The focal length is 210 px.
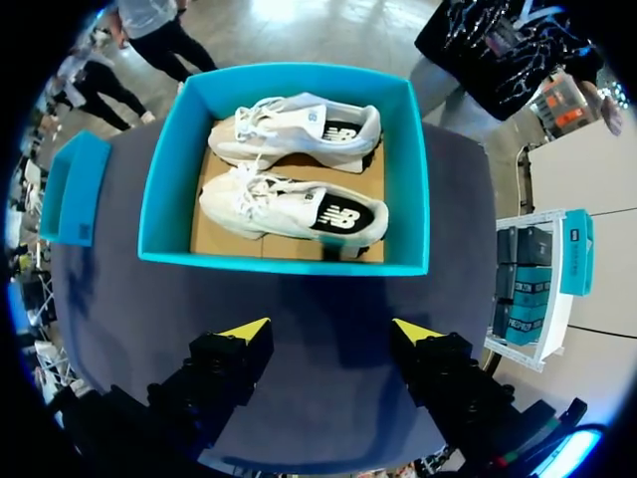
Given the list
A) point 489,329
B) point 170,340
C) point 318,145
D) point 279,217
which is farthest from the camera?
point 489,329

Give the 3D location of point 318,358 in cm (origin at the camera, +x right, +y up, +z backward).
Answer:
(-2.5, -21.0, -34.5)

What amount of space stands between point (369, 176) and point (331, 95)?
0.165 meters

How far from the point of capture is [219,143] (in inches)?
10.80

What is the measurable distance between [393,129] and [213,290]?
0.428m

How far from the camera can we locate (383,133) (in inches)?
14.56

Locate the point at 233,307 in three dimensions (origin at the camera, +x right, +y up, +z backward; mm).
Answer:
(-176, -111, -332)

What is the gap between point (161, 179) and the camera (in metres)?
0.217

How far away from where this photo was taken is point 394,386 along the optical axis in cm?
35.9

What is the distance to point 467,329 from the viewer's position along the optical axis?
15.17 inches

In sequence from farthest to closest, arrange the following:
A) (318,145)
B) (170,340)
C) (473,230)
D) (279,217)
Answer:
(473,230) > (170,340) > (318,145) > (279,217)

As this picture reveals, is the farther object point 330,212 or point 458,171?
point 458,171

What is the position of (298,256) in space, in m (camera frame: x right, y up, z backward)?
(-0.058, -0.019, -0.347)

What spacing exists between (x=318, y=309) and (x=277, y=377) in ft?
0.546

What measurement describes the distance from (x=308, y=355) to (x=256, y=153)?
13.92 inches

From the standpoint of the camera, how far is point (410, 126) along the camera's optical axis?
0.253 m

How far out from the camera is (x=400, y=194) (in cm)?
29.9

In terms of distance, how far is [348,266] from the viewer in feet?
0.725

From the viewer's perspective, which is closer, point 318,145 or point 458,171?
point 318,145

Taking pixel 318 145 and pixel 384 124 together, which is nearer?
pixel 318 145

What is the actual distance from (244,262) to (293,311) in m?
0.168

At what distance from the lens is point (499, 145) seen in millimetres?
1377

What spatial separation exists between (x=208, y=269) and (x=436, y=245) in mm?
437
